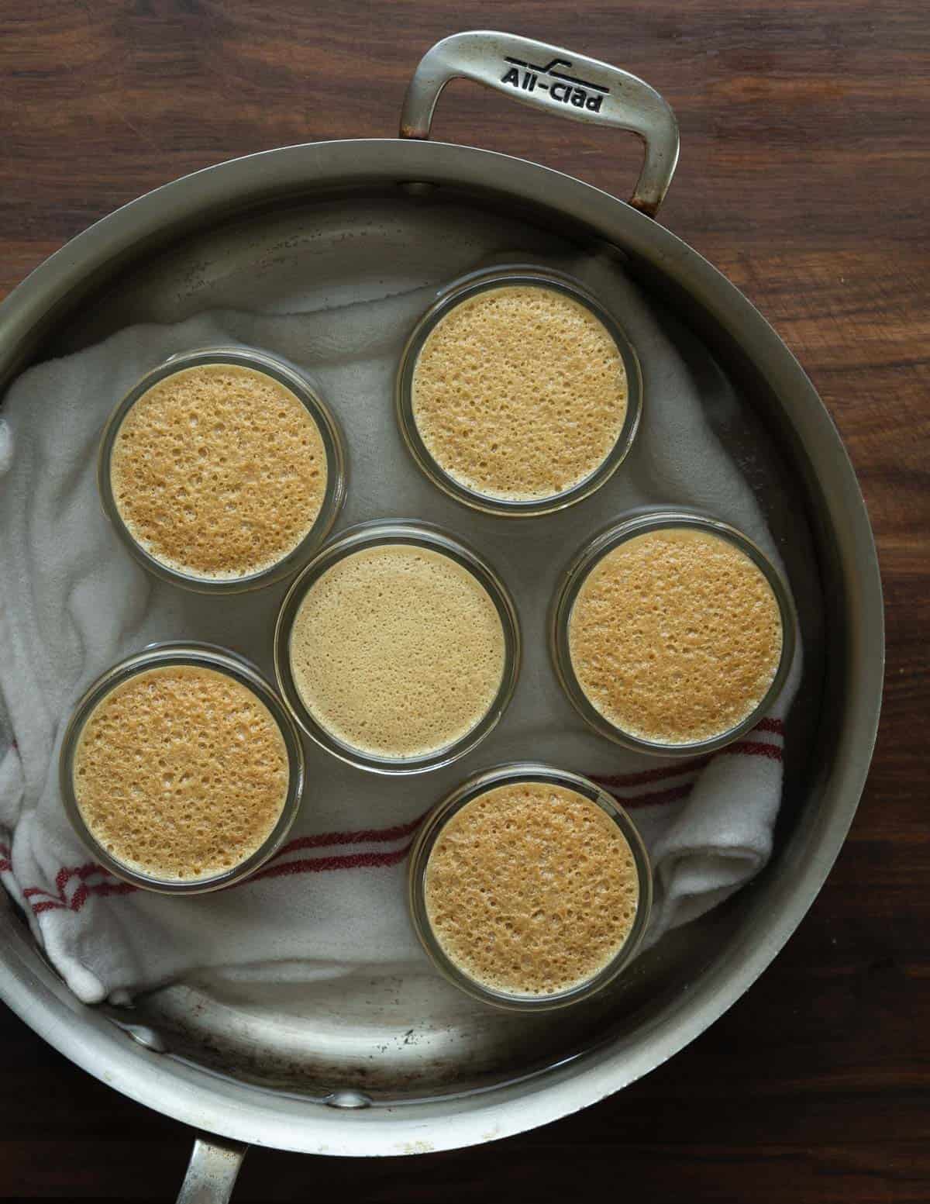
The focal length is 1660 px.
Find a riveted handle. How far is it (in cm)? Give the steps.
Position in the image: (552, 94)
Opposite edges: (425, 56), (677, 137)
Span in pixels = √((677 - 425)² + (137 - 56)²) = 265 px
Real span ≈ 8.0 cm
Distance = focal length · real span / span in pixels = 1660 · 8.0 / 265 = 50.1 cm
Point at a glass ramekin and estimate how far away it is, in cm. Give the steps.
Position in the image: (328, 448)
Opposite edges: (182, 585), (276, 359)
Span in pixels = √((276 - 182)² + (585 - 359)²) = 245 px
Real span ≈ 8.0 cm
Distance = focal length · real span / span in pixels = 1660 · 8.0 / 245 = 54.2 cm
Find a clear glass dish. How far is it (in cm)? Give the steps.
Position in the image: (370, 541)
Opposite edges: (387, 772), (407, 522)
Span in pixels = √((407 - 387)² + (772 - 522)²) = 251 px
Real span ≈ 8.3 cm
Distance = focal length · real span / span in pixels = 1660 · 8.3 / 251 = 54.9 cm
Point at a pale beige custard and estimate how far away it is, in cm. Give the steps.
Position in the image: (676, 636)
Opposite edges: (640, 737), (712, 535)
Span in pixels = √((712 - 640)² + (737 - 535)²) = 214 px
Real span ≈ 7.0 cm
Distance = focal length · real span / span in pixels = 1660 · 7.0 / 214 = 54.3 cm
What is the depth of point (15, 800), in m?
0.547
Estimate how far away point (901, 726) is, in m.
0.566
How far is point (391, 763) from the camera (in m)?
0.544
